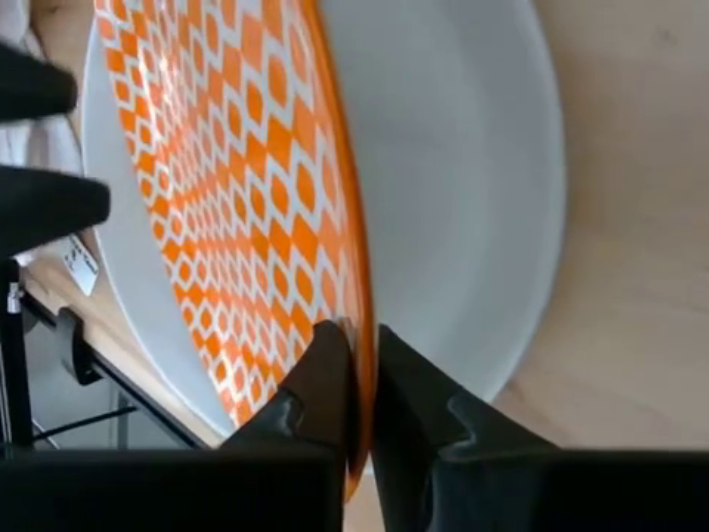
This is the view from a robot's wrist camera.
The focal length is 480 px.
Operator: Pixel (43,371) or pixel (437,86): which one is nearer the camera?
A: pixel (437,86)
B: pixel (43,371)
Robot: A: pixel (437,86)
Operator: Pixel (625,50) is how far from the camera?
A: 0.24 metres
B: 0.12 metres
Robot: B: 0.12 metres
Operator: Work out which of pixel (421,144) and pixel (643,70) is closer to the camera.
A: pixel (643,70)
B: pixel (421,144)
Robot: A: pixel (643,70)
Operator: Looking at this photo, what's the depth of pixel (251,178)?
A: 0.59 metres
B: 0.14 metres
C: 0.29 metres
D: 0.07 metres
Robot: B: 0.14 metres
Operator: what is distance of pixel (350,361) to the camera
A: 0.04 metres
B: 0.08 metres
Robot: B: 0.08 metres
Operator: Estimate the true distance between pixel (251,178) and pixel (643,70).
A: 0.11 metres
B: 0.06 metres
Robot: A: 0.11 metres
